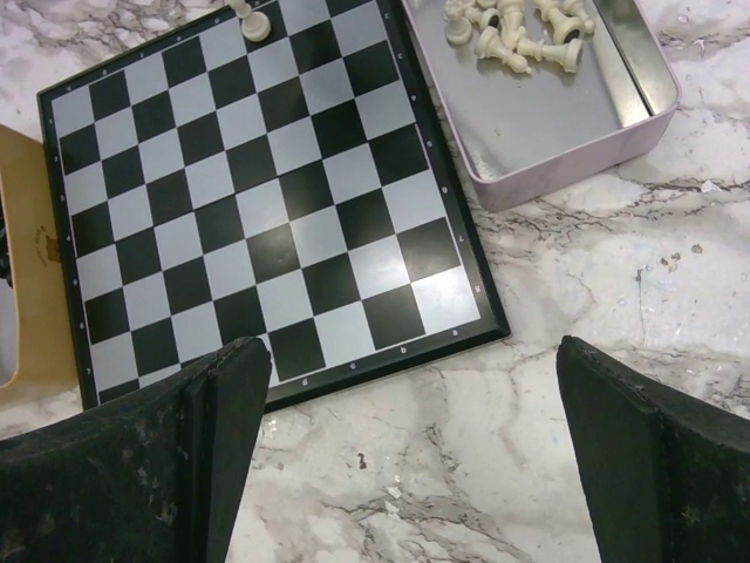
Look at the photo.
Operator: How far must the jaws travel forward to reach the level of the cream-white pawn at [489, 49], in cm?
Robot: 23.5
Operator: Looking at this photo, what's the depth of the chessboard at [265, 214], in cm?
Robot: 32.7
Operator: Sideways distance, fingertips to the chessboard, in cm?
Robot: left: 9.9
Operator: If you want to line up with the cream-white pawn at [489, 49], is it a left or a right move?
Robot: right
